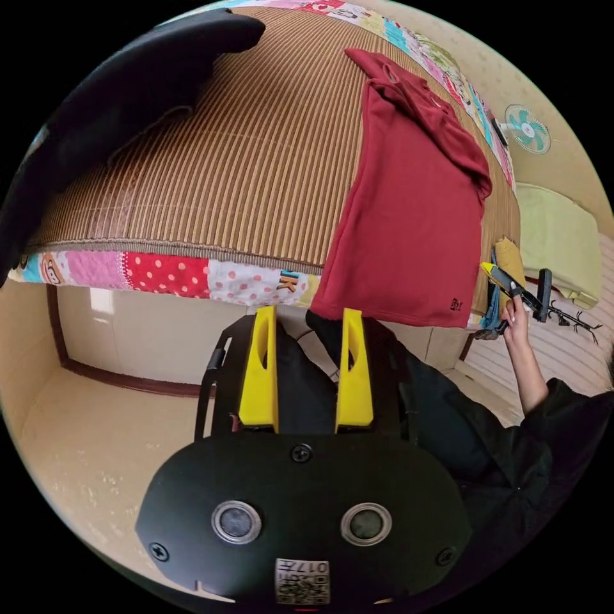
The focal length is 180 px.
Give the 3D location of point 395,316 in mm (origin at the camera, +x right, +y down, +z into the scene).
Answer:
(192, 7, 376)

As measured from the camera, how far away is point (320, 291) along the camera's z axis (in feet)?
0.982

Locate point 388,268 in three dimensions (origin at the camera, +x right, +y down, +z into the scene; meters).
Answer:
(0.153, -0.088, 0.323)

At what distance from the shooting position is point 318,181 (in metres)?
0.237

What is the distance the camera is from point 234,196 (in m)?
0.202

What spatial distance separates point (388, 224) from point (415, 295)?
0.175m

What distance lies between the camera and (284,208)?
0.235m

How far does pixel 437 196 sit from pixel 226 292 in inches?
20.14

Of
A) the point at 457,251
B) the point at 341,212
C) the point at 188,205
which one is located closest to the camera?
the point at 188,205

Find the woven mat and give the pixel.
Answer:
(242, 160)

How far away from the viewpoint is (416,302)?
1.245ft

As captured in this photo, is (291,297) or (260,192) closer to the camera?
(260,192)

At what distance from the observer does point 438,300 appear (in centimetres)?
40.2

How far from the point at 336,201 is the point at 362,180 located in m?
0.069

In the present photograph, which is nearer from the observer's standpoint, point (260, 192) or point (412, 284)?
point (260, 192)

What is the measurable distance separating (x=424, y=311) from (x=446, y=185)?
0.345 m

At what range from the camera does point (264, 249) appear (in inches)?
9.72

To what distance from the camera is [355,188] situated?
0.257 m
